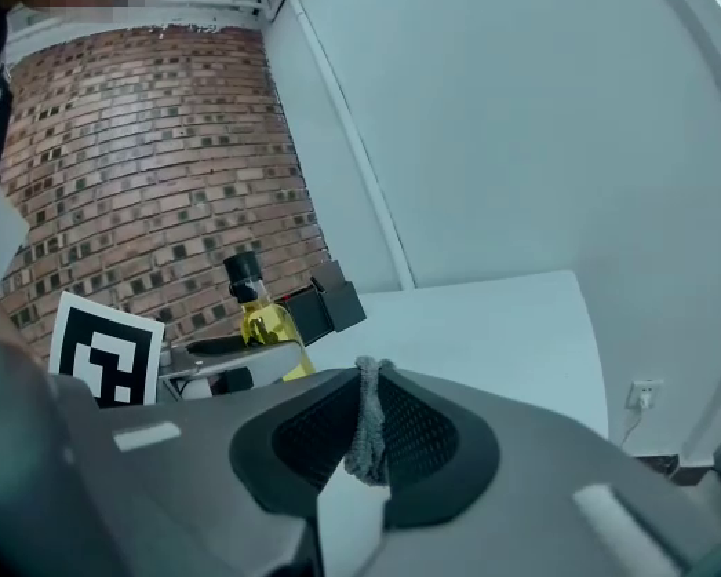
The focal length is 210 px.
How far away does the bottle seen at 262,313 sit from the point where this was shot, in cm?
19 cm.

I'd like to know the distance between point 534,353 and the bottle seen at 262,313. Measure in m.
0.29 m.

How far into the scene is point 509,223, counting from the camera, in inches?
14 in.

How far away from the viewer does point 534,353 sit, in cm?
18 cm.

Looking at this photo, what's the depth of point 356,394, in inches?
4 in.

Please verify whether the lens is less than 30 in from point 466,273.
Yep.

